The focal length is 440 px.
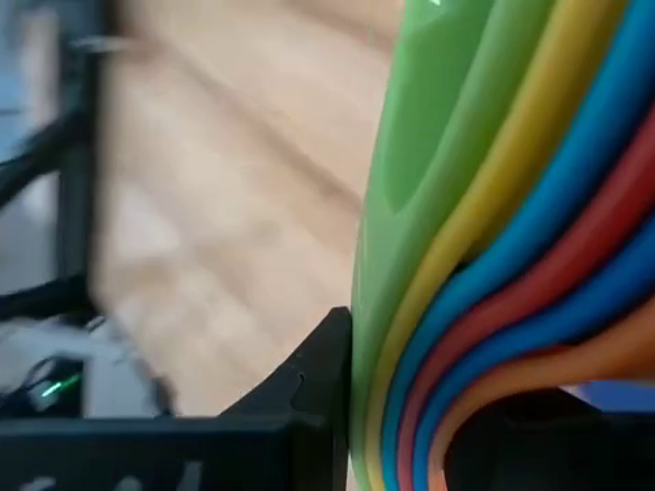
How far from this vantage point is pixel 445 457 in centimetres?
8.2

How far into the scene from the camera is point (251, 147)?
0.935 ft

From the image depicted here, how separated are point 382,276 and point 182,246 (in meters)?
0.328

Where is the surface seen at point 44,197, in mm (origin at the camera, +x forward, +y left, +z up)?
(511, 318, 54)

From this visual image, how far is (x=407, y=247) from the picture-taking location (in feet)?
0.219

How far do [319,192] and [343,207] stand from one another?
0.019 m

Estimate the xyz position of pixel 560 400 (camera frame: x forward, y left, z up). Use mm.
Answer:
(62, -33, -22)

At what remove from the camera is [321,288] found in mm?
273

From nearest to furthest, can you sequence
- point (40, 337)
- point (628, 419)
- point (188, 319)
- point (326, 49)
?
point (628, 419)
point (326, 49)
point (188, 319)
point (40, 337)

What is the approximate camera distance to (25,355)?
25.69 inches

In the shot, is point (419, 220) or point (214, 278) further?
point (214, 278)

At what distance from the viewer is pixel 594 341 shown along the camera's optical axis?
0.181 ft

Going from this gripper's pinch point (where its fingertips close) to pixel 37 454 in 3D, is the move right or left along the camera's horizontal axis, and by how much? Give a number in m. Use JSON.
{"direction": "left", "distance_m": 0.039}

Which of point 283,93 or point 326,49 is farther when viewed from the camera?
point 283,93

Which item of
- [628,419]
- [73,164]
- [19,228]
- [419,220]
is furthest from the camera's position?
[19,228]

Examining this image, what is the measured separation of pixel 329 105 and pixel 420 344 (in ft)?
0.619

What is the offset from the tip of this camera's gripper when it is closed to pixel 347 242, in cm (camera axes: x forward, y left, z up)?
(14.1, 0.4, 2.1)

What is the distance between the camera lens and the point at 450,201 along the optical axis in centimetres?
6.1

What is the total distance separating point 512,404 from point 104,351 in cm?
52.6

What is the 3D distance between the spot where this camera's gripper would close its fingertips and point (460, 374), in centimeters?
4.0

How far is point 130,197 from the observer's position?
0.414m

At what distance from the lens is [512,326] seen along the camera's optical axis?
2.41 inches

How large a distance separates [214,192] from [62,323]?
322 millimetres

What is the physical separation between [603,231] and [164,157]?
1.162ft

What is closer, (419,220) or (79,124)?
(419,220)

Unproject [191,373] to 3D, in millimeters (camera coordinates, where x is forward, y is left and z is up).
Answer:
(418, 126, -119)

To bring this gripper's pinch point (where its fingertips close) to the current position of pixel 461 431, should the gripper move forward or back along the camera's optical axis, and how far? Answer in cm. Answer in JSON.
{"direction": "back", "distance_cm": 3.4}
